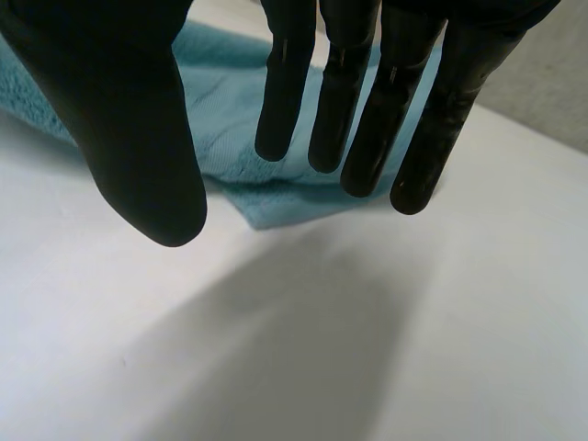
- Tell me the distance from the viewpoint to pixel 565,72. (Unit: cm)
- It's 51.9 centimeters away.
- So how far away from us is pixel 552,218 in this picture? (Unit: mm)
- Roughly 409 millimeters from the viewpoint.
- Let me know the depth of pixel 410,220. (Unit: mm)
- It's roughly 362 millimeters from the lens.
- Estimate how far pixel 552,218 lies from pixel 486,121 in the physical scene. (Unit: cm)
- Close to 19.8 centimeters.
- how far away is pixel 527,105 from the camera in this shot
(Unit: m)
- The camera is 0.561 meters from pixel 527,105.
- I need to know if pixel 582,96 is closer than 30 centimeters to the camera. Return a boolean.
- False
